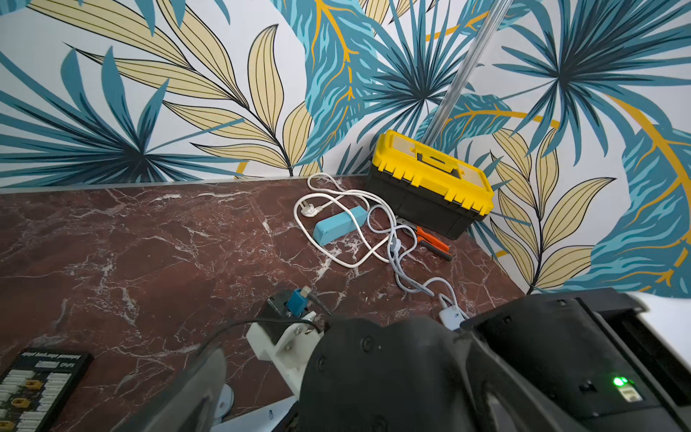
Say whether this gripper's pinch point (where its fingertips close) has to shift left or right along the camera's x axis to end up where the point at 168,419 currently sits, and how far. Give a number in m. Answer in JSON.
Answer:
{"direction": "left", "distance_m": 0.048}

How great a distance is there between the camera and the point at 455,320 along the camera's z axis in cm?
51.7

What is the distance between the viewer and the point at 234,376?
356mm

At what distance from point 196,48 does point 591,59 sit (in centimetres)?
87.9

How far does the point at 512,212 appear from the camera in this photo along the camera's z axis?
0.748 m

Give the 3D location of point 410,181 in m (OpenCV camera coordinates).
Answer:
(0.180, -0.087, 0.663)

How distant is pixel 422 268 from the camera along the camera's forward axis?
0.643 metres

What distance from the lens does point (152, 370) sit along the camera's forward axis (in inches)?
12.98

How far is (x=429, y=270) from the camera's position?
2.120 ft

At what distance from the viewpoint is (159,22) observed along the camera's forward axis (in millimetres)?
413

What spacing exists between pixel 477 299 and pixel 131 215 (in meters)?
0.810

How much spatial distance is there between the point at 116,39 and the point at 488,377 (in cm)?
62.5

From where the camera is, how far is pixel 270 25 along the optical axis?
19.41 inches

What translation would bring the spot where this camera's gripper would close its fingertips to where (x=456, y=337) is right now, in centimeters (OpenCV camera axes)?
(4.7, -0.2, 0.7)

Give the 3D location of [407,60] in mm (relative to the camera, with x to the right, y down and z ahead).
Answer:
(184, -423, 706)

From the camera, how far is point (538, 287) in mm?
715

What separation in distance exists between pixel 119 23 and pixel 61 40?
0.085 m

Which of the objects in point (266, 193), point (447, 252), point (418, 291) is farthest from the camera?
point (447, 252)

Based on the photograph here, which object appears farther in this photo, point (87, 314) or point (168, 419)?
point (87, 314)

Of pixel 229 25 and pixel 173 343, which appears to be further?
pixel 229 25

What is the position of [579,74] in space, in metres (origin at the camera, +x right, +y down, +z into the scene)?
(0.578, -0.323, 0.594)

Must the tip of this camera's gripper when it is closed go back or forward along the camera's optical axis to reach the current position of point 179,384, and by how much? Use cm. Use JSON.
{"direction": "back", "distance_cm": 2.4}

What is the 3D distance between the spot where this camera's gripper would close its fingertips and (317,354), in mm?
37

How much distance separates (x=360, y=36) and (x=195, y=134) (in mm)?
453

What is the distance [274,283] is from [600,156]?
0.799 metres

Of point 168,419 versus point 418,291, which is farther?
point 418,291

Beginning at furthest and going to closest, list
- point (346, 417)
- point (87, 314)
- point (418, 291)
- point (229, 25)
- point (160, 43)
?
point (418, 291), point (229, 25), point (160, 43), point (87, 314), point (346, 417)
